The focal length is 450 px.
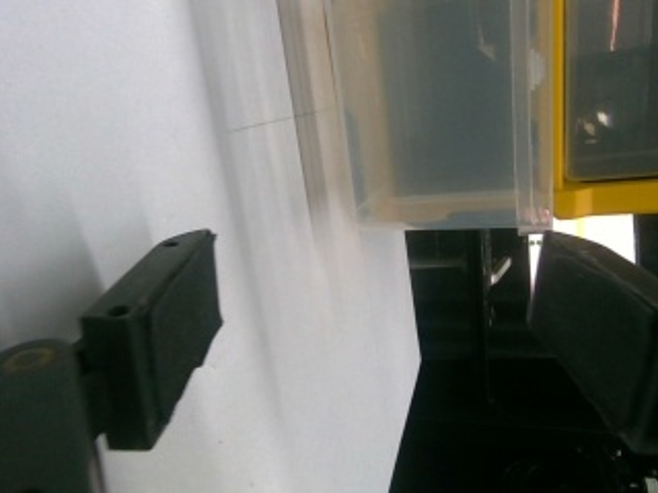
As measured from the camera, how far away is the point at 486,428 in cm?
118.9

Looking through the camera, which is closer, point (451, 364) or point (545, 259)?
point (545, 259)

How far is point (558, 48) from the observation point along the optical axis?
0.740ft

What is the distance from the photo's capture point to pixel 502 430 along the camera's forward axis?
1.178m

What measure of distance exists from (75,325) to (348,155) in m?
0.200

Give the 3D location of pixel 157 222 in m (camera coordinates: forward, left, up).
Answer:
(0.119, 0.045, 0.006)

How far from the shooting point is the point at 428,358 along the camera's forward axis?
1303 millimetres

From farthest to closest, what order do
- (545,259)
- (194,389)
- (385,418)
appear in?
1. (385,418)
2. (194,389)
3. (545,259)

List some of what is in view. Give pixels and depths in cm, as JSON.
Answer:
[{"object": "drawer", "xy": [428, 114], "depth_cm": 25.5}]

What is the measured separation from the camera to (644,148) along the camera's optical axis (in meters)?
0.229

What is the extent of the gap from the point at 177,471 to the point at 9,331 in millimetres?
63

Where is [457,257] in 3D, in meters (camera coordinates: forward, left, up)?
(1.559, -0.451, -0.039)

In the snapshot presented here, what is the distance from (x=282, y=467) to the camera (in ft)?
0.591

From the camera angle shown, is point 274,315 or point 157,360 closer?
point 157,360

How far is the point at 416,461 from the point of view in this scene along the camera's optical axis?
1282 millimetres

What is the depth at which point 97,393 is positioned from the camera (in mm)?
62

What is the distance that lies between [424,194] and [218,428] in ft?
0.585

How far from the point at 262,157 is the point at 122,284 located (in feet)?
0.366
